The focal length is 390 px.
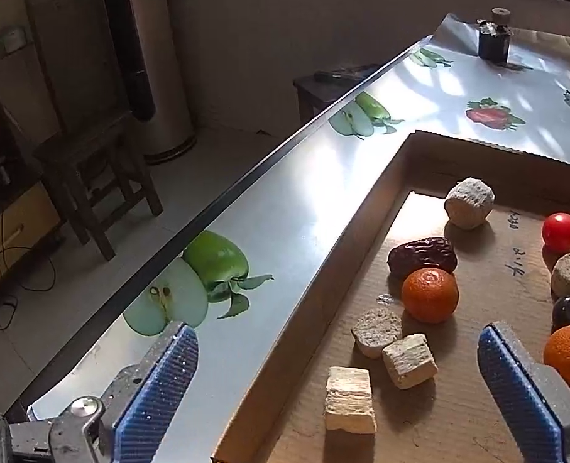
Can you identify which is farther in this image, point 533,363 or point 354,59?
point 354,59

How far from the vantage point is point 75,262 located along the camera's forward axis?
1.440 meters

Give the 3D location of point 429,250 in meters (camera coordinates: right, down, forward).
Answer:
(0.089, 0.012, 0.227)

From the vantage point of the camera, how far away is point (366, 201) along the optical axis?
0.848 ft

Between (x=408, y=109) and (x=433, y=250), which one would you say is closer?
(x=433, y=250)

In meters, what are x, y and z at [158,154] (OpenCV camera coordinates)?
(-0.665, -0.390, 1.902)

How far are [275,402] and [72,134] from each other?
1460 mm

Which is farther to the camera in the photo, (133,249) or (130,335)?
(133,249)

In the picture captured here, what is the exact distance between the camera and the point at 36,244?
138.4 centimetres

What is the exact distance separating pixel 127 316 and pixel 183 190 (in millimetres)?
1553

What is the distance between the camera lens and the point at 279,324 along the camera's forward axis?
23.4cm

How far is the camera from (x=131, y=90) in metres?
1.682

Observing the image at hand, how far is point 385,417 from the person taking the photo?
6.98 inches

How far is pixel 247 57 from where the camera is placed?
1678 mm

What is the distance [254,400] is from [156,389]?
89 mm

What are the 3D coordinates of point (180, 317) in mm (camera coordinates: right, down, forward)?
(-67, 54, 235)

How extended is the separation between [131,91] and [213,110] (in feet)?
1.609

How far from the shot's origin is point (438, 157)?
1.035ft

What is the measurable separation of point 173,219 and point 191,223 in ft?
4.340

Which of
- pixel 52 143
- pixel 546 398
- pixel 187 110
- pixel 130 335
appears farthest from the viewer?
pixel 187 110

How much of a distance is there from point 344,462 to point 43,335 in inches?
54.92

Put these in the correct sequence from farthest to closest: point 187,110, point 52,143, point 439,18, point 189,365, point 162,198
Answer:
1. point 187,110
2. point 162,198
3. point 52,143
4. point 439,18
5. point 189,365

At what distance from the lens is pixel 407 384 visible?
0.177 metres
